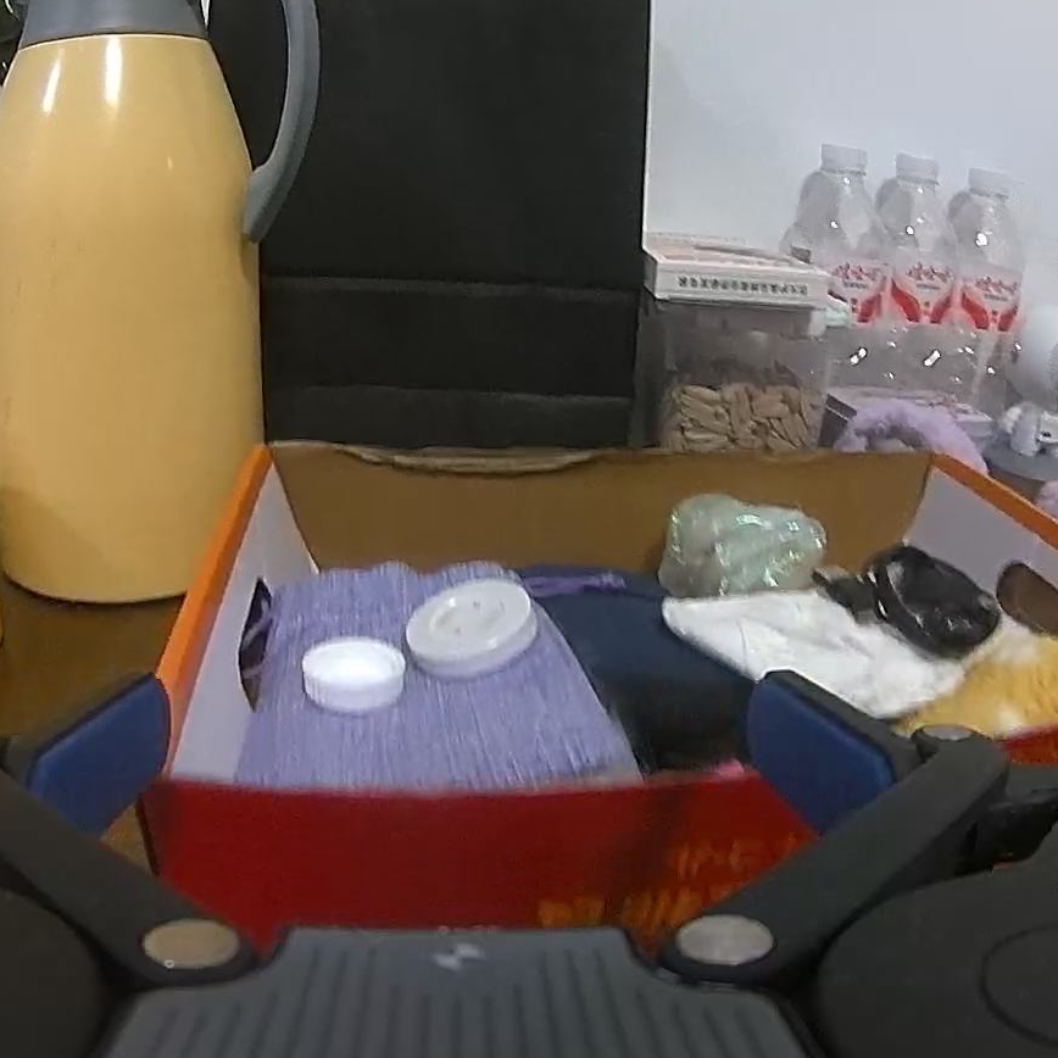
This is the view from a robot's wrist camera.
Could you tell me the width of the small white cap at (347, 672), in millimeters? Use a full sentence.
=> The breadth of the small white cap at (347, 672) is about 29 millimeters.
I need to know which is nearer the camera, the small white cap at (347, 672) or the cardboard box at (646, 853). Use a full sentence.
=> When the small white cap at (347, 672) and the cardboard box at (646, 853) are compared by distance to the camera, the closer is the cardboard box.
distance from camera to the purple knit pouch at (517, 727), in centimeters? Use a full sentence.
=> The range from the camera to the purple knit pouch at (517, 727) is 23.0 centimeters.
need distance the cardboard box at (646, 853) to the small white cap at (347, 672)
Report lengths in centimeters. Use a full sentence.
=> The estimated distance from the small white cap at (347, 672) to the cardboard box at (646, 853) is 10.4 centimeters.
